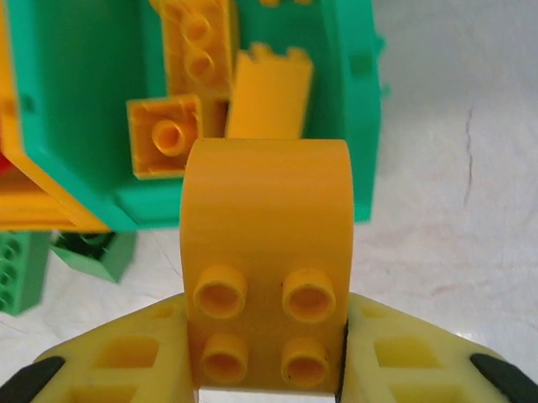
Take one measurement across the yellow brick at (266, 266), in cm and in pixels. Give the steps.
Actual size: about 3.1 cm
Edge pixels: (181, 265), (350, 267)
Apparent size = sqrt((350 - 181)^2 + (267 - 265)^2) = 169 px
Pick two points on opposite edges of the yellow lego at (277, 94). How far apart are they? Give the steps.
Actual size: about 3.1 cm
Edge pixels: (233, 89), (308, 99)
Apparent size = sqrt((308 - 233)^2 + (99 - 89)^2) = 76 px
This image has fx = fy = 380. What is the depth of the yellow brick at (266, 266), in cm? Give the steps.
Distance from the camera = focal length * actual size / apparent size = 380 * 3.1 / 169 = 7.0 cm
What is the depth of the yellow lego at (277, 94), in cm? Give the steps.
Distance from the camera = focal length * actual size / apparent size = 380 * 3.1 / 76 = 15.5 cm
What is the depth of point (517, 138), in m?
0.168
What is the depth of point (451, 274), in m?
0.180
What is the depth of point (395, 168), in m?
0.181
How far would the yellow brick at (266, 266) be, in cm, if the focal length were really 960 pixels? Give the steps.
Distance from the camera = focal length * actual size / apparent size = 960 * 3.1 / 169 = 17.6 cm
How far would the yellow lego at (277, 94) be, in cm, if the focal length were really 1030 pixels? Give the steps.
Distance from the camera = focal length * actual size / apparent size = 1030 * 3.1 / 76 = 42.0 cm
